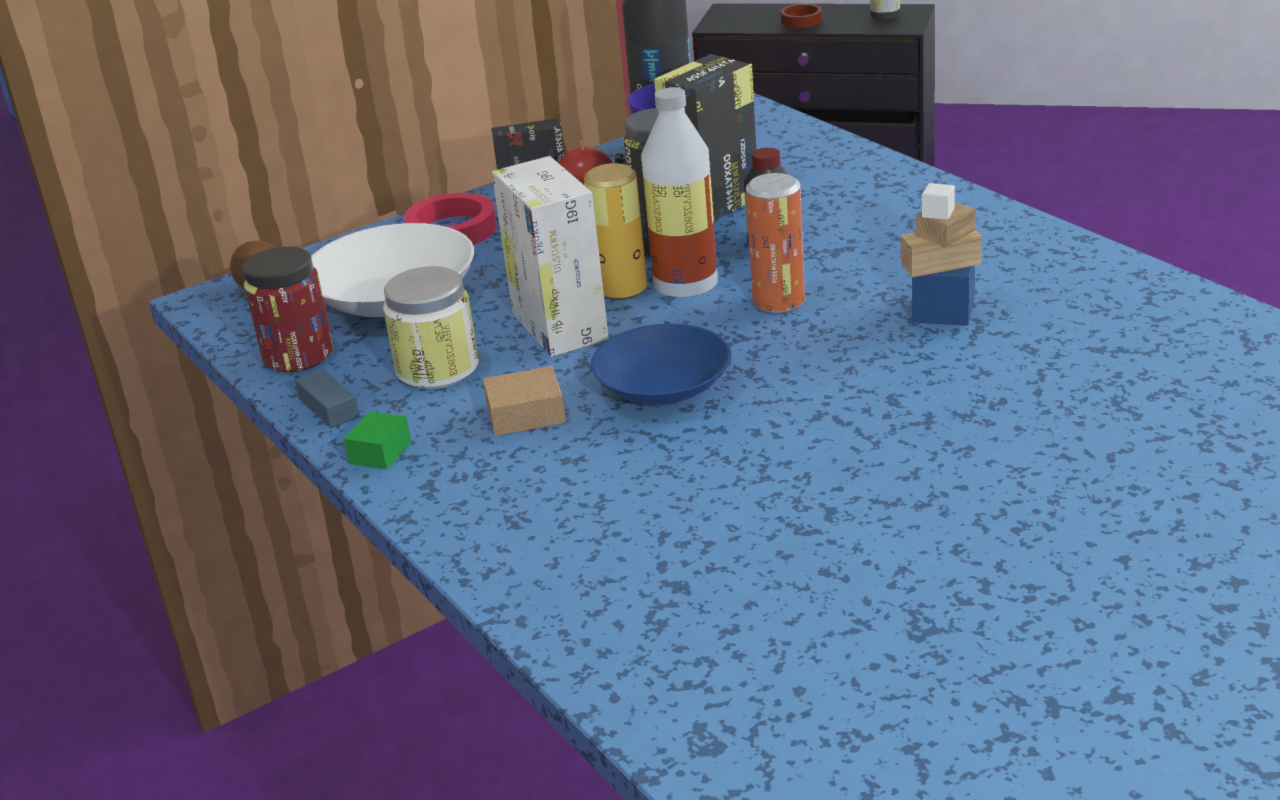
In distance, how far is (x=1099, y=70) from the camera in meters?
4.220

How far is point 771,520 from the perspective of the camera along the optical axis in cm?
137.0

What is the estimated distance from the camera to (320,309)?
5.386ft

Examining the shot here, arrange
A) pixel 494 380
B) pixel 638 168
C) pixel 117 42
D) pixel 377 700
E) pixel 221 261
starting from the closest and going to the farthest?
pixel 494 380, pixel 638 168, pixel 117 42, pixel 221 261, pixel 377 700

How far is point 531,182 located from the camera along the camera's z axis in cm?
160.2

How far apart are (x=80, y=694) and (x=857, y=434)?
1.635 metres

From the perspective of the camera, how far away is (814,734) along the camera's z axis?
115.1 cm

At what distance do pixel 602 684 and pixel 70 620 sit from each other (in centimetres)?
183.4

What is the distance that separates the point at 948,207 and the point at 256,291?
0.670 meters

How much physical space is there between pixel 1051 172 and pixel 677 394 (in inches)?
105.66

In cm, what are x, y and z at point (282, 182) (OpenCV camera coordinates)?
(-48.1, -29.3, 223.0)

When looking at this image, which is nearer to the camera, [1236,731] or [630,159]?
[1236,731]

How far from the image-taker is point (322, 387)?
157.7cm

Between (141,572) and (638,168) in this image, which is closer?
(638,168)

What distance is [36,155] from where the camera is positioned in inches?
79.85

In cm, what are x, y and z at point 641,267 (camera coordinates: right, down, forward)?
(0.2, -13.7, 171.6)

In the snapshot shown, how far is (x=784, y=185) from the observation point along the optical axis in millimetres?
1611
